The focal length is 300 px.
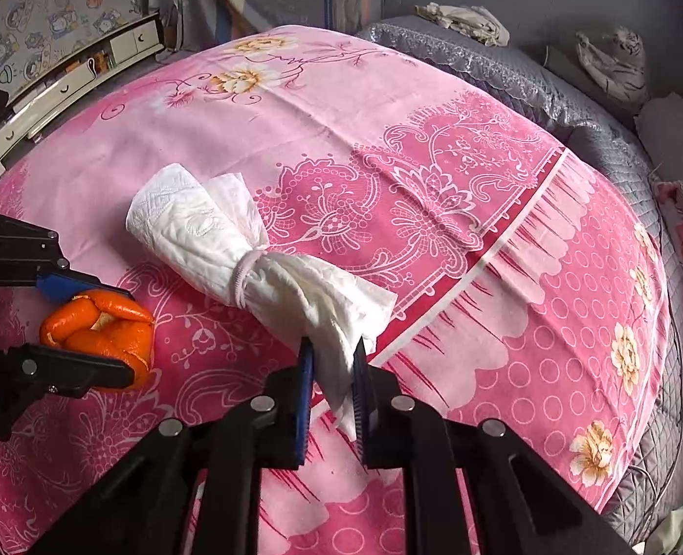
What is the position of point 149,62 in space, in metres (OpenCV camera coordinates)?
(-1.728, -1.936, 1.769)

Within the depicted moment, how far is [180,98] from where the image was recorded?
25.3cm

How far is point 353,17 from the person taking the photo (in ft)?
4.056

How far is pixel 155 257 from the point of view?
0.525 ft

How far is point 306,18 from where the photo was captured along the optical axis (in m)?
1.308

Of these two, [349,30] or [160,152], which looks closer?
[160,152]

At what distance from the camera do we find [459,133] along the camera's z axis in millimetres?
241

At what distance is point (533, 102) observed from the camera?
81.5cm

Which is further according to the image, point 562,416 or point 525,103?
point 525,103

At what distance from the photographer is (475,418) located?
12.4 cm

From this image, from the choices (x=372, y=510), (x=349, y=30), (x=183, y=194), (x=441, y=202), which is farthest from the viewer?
(x=349, y=30)

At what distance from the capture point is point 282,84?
0.877 feet

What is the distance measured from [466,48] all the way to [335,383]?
50.57 inches

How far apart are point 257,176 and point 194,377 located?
0.451 ft

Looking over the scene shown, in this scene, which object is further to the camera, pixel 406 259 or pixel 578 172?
pixel 578 172

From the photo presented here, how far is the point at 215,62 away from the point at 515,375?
47.3 centimetres

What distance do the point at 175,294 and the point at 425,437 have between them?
0.147 metres

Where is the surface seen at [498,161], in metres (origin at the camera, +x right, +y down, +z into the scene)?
(0.138, -0.100, 0.223)

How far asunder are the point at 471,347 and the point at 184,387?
0.480 ft

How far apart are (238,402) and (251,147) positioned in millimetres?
181

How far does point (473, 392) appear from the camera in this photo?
0.131 meters

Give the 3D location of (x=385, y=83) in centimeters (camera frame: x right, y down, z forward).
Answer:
(5.1, -21.2, 27.8)

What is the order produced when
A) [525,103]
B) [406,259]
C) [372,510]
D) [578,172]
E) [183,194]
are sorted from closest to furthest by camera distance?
[372,510], [183,194], [406,259], [578,172], [525,103]
